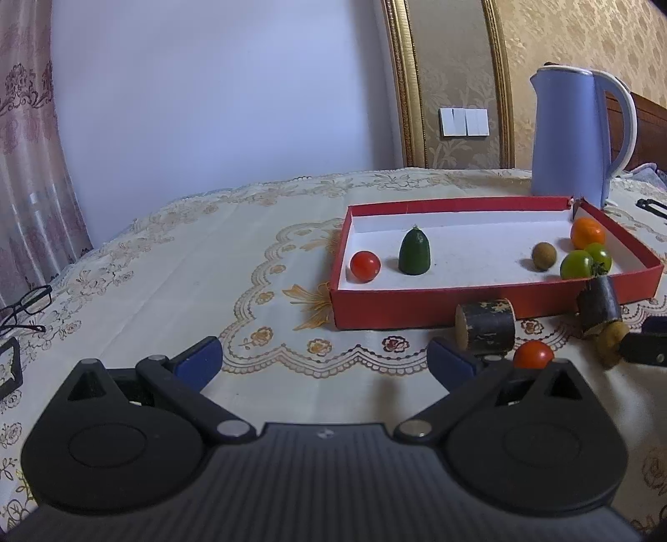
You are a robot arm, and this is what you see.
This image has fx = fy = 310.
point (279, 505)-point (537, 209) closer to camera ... point (279, 505)
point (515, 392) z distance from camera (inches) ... 3
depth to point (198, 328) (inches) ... 10
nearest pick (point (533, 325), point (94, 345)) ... point (533, 325)
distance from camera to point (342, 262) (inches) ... 11
